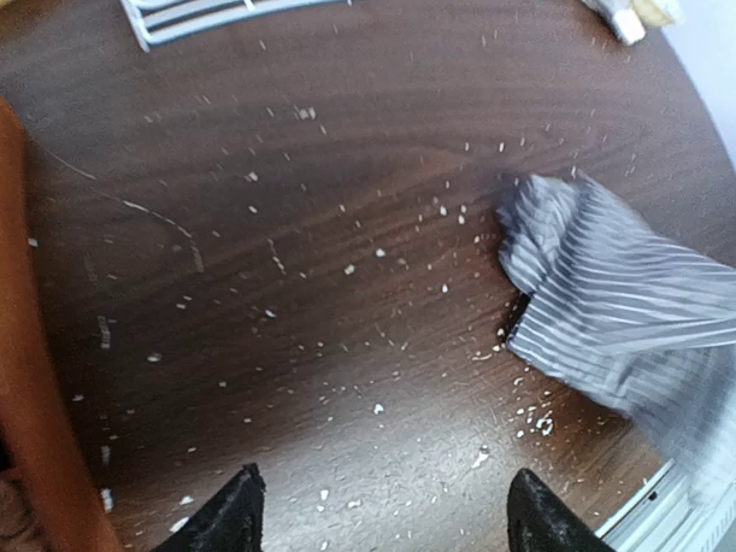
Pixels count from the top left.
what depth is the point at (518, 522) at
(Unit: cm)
8.0 cm
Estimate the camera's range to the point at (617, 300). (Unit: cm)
18.5 cm
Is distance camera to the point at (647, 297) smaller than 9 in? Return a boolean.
True
